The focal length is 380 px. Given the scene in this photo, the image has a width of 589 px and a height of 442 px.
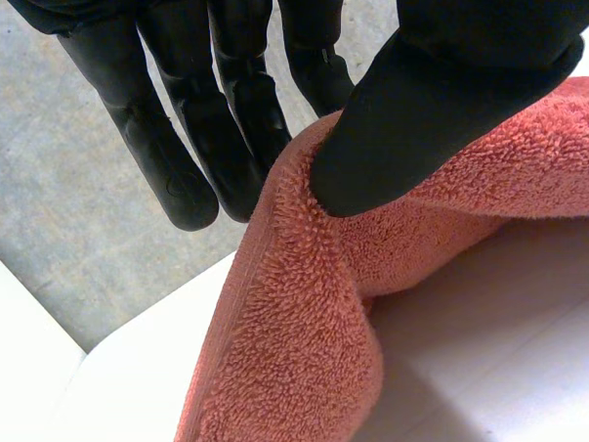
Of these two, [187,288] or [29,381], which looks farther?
[187,288]

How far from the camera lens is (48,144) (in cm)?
61.9

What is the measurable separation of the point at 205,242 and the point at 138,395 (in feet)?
1.044

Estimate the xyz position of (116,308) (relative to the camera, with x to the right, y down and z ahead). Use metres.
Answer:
(-0.322, 0.159, 0.690)

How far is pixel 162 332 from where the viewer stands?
0.558m

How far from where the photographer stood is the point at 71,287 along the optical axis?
666mm

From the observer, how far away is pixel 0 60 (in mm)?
584

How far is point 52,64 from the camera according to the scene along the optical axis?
1.969ft

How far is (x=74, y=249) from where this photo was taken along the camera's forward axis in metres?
0.656

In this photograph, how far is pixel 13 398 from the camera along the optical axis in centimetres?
48.5

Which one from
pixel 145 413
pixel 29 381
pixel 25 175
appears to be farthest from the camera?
pixel 25 175

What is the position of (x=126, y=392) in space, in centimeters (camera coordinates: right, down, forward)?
(-20.0, 20.4, 45.2)

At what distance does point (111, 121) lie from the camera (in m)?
0.634

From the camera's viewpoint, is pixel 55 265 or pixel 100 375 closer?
pixel 100 375

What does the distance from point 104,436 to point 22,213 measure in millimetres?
419

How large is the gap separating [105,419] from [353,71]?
0.657m

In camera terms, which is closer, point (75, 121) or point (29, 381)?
point (29, 381)

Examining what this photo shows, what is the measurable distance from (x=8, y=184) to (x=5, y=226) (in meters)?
0.070

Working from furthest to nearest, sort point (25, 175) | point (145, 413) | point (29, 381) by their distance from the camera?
point (25, 175) → point (29, 381) → point (145, 413)

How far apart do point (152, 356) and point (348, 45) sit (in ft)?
1.994

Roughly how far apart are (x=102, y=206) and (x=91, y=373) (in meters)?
0.268

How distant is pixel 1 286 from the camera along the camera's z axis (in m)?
0.590

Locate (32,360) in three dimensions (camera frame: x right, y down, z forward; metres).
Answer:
(-0.381, 0.203, 0.552)
